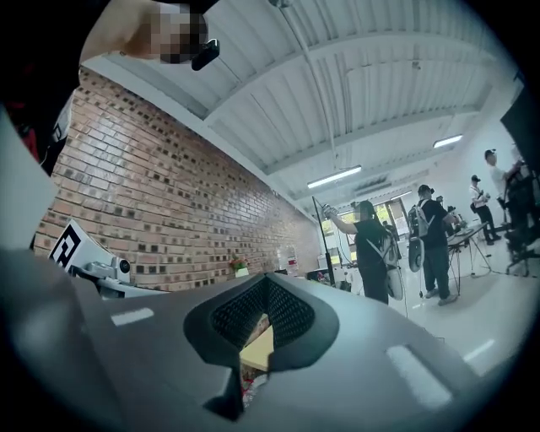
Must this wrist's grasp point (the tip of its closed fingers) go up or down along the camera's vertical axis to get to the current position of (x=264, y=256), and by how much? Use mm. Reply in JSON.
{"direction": "down", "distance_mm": 515}

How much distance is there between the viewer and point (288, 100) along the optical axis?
134.8cm

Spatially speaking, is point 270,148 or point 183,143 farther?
point 270,148

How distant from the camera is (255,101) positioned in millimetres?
1310

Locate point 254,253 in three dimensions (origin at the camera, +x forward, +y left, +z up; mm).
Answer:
(1433, 190, -479)

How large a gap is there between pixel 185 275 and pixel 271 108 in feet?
6.688

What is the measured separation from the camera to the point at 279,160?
8.039 ft

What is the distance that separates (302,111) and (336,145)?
2.784 ft

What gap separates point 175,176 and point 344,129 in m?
2.522

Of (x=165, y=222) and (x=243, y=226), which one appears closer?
(x=165, y=222)

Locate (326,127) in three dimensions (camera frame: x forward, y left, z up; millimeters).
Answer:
(1786, -912, 1394)

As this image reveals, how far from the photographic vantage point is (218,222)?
1.116 m

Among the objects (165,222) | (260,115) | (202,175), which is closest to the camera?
(165,222)

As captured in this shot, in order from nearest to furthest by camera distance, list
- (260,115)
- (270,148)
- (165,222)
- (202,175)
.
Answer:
(165,222) → (202,175) → (260,115) → (270,148)

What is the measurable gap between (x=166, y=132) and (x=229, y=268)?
1320mm

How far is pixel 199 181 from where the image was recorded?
1.032 metres

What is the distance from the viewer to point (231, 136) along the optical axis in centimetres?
176.6

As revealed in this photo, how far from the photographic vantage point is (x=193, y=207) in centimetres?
92.1

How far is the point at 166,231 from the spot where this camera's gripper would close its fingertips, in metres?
0.885

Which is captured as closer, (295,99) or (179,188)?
(179,188)

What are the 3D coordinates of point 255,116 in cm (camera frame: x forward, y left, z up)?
(151.3, 21.4, 132.9)

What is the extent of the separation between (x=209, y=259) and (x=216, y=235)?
0.214 m

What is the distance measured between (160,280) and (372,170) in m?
4.563

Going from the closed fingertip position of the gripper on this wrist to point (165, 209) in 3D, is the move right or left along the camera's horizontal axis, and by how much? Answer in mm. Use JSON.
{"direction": "left", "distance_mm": 696}

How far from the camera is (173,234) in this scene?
28.41 inches

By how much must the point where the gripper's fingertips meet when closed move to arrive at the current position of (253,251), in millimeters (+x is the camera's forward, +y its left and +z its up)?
(1332, 193, -397)

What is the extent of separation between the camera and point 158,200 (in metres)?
0.677
